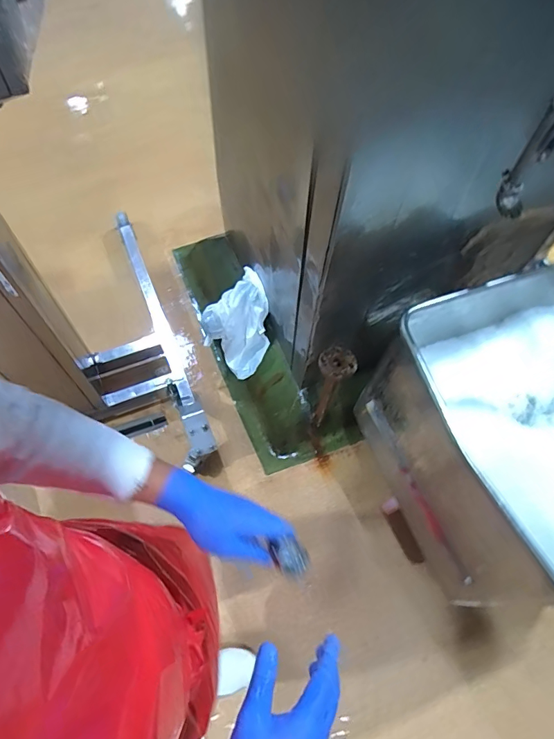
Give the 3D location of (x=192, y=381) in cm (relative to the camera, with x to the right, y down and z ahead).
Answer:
(-32.2, 5.4, 160.6)

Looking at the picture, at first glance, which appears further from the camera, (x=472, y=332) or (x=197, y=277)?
(x=197, y=277)

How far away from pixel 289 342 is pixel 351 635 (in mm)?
928

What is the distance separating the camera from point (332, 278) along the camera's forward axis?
98.3 cm

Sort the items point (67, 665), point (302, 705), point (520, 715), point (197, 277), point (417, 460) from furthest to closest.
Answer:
point (197, 277) > point (520, 715) > point (417, 460) > point (302, 705) > point (67, 665)

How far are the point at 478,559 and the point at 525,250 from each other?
80.9 cm

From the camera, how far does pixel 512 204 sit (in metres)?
0.80

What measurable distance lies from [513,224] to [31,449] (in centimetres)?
111.4

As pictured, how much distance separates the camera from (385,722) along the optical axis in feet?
3.69

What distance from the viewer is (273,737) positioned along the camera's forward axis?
0.34 m

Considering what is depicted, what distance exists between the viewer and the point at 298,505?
1417mm

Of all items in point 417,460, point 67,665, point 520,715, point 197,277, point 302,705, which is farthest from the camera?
point 197,277

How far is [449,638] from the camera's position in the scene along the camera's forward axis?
48.44 inches

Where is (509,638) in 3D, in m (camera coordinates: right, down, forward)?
(0.678, 0.788, 1.206)

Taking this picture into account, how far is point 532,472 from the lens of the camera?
102.0 cm

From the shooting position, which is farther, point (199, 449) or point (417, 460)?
point (199, 449)

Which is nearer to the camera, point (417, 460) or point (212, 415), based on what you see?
point (417, 460)

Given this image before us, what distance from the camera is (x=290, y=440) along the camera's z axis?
1436 millimetres

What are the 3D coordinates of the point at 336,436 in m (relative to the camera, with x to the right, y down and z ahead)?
(0.208, 0.243, 1.502)

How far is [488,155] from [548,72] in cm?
13.7

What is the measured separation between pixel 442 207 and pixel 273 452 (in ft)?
2.96

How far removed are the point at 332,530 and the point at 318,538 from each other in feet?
0.17

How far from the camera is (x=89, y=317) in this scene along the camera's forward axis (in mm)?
1674
